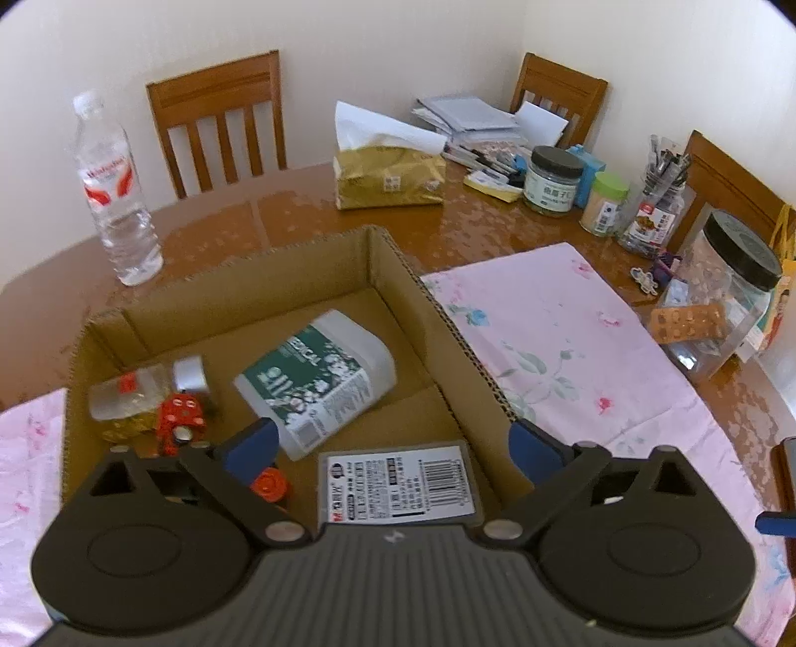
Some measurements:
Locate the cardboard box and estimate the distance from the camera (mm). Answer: (407, 293), 258 mm
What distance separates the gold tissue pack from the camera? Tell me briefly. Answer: The gold tissue pack lies at roughly 405 mm from the camera.
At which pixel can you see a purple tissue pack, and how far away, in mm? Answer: This image doesn't seem to have a purple tissue pack in it.
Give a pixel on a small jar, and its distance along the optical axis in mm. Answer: (135, 398), 192 mm
